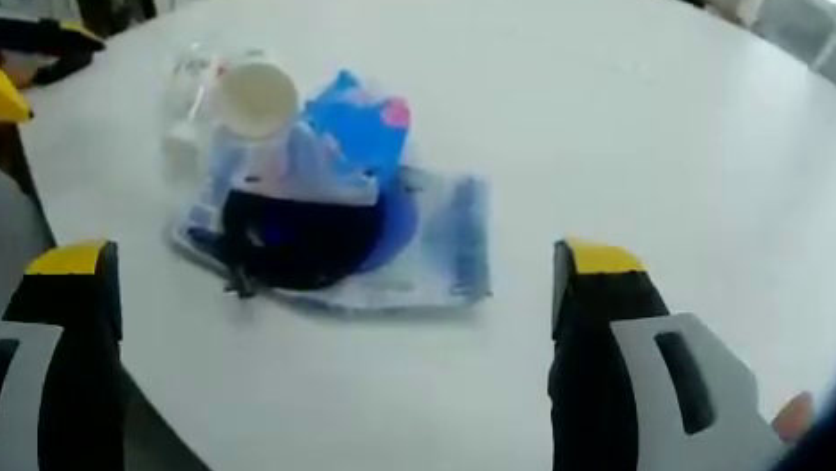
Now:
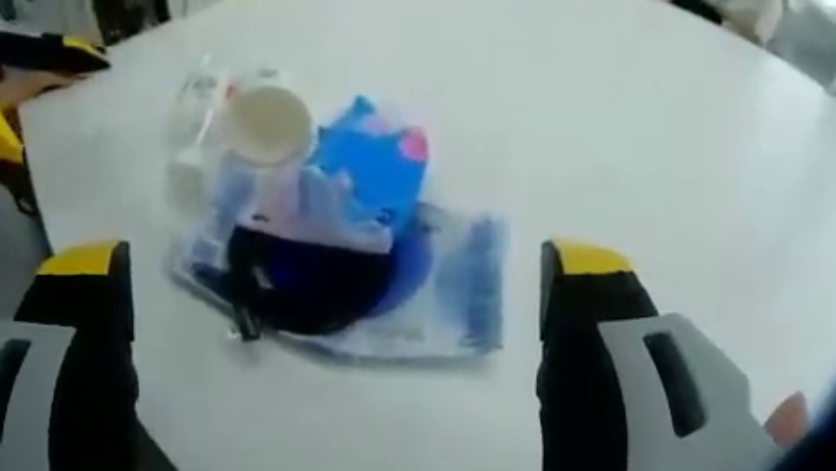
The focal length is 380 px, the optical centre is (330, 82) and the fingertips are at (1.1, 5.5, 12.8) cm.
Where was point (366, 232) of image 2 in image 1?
[353, 186]
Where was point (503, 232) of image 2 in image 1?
[485, 191]
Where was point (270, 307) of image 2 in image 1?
[263, 265]
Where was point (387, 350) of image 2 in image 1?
[379, 302]
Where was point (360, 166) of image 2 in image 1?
[345, 134]
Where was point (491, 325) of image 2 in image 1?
[478, 274]
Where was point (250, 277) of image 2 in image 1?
[244, 238]
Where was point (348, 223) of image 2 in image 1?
[336, 179]
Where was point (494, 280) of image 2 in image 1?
[479, 234]
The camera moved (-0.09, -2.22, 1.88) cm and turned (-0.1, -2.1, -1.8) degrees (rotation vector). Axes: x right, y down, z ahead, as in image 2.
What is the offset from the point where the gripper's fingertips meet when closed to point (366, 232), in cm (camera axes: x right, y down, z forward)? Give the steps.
Match in image 1: (353, 186)
Lens distortion: too large to triangulate
Depth ≈ 19.1 cm
Right of the camera ≈ 1.9 cm
Down from the camera ≈ 8.0 cm
Offset = (right, down, depth) − fingertips = (1.9, 8.0, 19.1) − (1.1, 5.5, 12.8) = (0.8, 2.5, 6.3) cm
Would the fingertips close on that exact spot? no
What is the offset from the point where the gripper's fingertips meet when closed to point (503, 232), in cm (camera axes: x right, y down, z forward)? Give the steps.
Match in image 1: (485, 191)
Lens distortion: too large to triangulate
Depth ≈ 21.7 cm
Right of the camera ≈ 11.4 cm
Down from the camera ≈ 9.9 cm
Offset = (right, down, depth) − fingertips = (11.4, 9.9, 21.7) − (1.1, 5.5, 12.8) = (10.3, 4.4, 8.9) cm
Would the fingertips close on that exact spot? no
